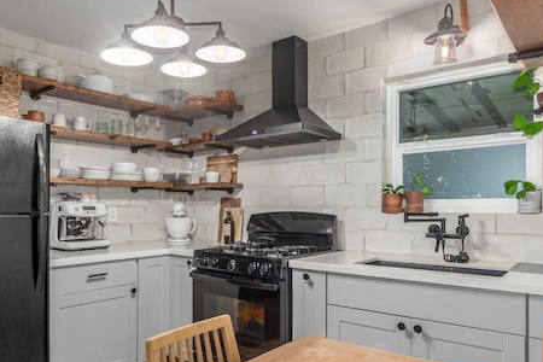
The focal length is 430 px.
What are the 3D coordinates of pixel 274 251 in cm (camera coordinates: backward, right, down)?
(-281, 2, 46)

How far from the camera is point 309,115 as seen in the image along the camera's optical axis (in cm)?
306

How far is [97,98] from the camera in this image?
3231mm

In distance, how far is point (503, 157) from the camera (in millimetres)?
2679

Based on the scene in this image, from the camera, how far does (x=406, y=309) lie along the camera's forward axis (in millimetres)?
2108

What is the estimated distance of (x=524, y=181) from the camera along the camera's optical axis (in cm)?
248

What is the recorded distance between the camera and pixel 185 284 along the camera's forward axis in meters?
3.07

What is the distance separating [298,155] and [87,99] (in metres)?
1.66

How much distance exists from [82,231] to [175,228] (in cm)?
74

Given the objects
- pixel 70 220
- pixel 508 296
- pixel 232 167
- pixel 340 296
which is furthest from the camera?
pixel 232 167

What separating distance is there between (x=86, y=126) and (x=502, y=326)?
289cm

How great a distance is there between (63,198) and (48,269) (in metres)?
0.88

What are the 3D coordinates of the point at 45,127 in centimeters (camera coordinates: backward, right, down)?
(-229, -121, -29)

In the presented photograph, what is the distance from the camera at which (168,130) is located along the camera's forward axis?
401 cm

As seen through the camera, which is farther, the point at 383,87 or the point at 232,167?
the point at 232,167

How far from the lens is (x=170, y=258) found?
3145mm

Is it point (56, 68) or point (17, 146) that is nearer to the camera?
point (17, 146)

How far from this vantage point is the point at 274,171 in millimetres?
3478

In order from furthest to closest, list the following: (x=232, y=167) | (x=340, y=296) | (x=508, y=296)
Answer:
(x=232, y=167)
(x=340, y=296)
(x=508, y=296)

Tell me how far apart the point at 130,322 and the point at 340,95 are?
216 cm

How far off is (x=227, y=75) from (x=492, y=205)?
7.64 feet

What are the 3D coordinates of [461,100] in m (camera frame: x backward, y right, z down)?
(-2.87, 1.20, -0.50)

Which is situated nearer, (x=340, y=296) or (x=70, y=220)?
(x=340, y=296)
